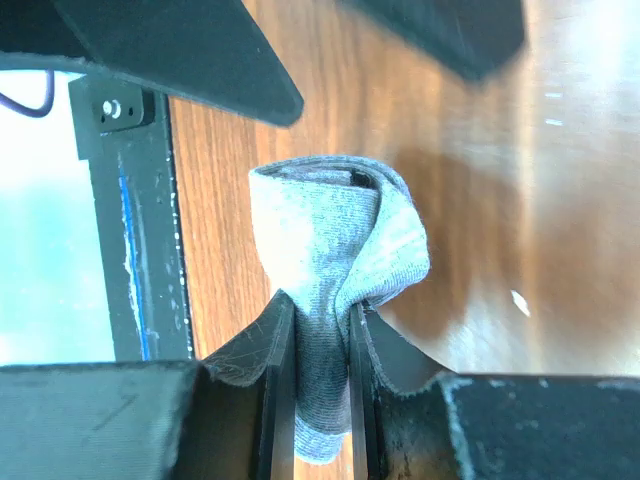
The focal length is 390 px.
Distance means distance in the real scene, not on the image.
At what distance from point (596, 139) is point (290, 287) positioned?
123mm

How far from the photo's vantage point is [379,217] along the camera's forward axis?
0.408 ft

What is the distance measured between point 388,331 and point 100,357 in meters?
0.389

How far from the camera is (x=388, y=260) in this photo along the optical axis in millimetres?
119

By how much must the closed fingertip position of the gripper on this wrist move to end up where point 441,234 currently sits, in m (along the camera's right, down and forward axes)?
(0.053, -0.023, 0.031)

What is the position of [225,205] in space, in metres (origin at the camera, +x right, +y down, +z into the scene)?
(-0.068, -0.027, 0.259)

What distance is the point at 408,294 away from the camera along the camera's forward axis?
194mm

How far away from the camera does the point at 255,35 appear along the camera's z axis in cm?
14.1

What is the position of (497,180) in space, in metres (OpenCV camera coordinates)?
(0.071, -0.027, 0.163)

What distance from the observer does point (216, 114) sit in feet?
0.823

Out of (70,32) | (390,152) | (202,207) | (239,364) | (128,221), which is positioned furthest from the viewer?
(128,221)

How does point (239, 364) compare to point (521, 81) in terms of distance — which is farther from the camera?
point (521, 81)

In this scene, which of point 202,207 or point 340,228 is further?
point 202,207

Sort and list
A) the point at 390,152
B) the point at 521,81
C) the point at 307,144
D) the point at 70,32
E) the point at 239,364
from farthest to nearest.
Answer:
the point at 307,144, the point at 390,152, the point at 521,81, the point at 70,32, the point at 239,364

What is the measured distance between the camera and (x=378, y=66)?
18.5 cm

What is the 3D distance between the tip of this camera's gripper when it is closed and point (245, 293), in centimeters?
12.5

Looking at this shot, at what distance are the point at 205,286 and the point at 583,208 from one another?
0.769 ft

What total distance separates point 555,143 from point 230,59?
0.409 ft

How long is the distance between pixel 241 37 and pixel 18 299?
52.6 centimetres

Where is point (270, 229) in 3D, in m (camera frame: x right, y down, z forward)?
(-0.018, -0.005, 0.125)

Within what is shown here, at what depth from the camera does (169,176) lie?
0.287 m

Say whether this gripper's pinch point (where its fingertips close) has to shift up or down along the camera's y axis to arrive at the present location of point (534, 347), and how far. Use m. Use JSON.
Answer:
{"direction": "down", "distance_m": 0.025}

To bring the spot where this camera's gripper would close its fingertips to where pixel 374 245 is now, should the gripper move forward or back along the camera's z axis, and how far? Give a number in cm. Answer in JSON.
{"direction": "back", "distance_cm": 2.9}

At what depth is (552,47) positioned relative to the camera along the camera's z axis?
0.145m

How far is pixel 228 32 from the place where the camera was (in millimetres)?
136

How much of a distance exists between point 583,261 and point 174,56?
165mm
